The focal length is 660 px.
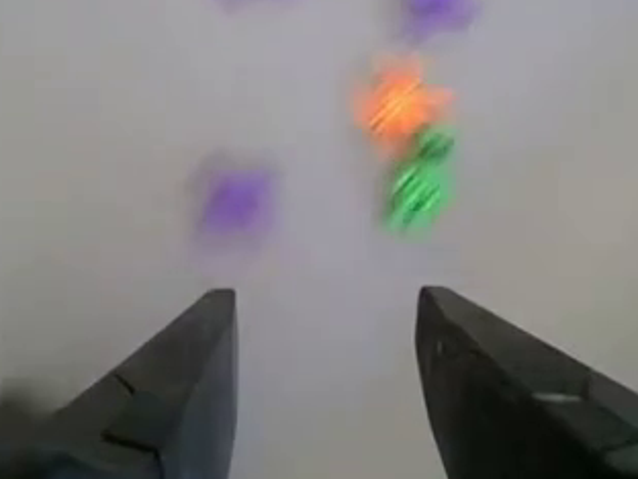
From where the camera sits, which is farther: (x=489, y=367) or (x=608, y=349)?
(x=608, y=349)

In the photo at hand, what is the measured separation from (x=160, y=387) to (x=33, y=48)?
0.177 metres

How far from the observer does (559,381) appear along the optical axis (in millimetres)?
76

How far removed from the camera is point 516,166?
9.13 inches

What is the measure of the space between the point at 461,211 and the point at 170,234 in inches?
3.87

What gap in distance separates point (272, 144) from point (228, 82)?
2.5 cm

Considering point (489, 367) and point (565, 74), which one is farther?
point (565, 74)

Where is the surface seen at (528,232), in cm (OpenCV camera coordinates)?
(7.1, -0.3, 23.4)

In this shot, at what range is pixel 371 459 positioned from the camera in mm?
234

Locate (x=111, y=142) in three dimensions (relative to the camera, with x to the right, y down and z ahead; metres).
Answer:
(-0.069, -0.032, 0.215)

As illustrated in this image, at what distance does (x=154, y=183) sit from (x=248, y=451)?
0.097m

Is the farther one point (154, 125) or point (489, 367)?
point (154, 125)

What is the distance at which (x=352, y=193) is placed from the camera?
0.741 ft

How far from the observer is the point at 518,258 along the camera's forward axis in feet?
0.770

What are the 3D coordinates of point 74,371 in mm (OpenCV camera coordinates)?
(-83, 44, 219)

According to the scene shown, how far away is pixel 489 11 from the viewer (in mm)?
226

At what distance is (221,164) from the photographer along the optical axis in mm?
220

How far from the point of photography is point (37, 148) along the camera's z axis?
0.696ft

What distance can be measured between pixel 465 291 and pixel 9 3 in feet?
0.592

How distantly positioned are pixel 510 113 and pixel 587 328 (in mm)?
79

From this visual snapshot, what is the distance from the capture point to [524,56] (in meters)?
0.229
